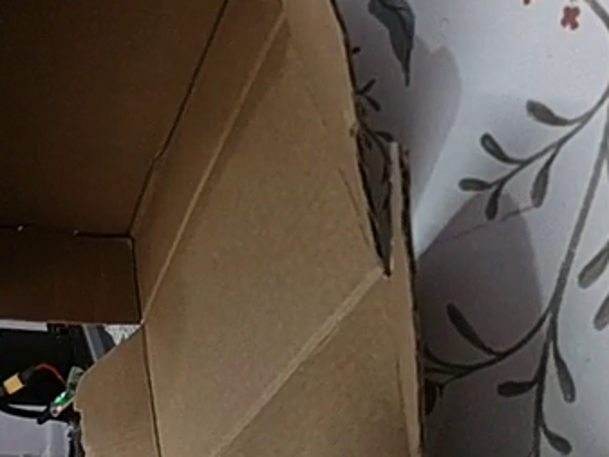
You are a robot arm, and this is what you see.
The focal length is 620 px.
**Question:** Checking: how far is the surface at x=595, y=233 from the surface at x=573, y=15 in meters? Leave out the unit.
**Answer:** 0.033

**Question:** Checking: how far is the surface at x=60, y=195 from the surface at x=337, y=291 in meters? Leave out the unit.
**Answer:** 0.151

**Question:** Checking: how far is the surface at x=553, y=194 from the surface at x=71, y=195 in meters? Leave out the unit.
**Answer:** 0.201

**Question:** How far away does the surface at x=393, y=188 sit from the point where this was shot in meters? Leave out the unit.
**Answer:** 0.108

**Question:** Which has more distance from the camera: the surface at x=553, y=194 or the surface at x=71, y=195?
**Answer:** surface at x=71, y=195

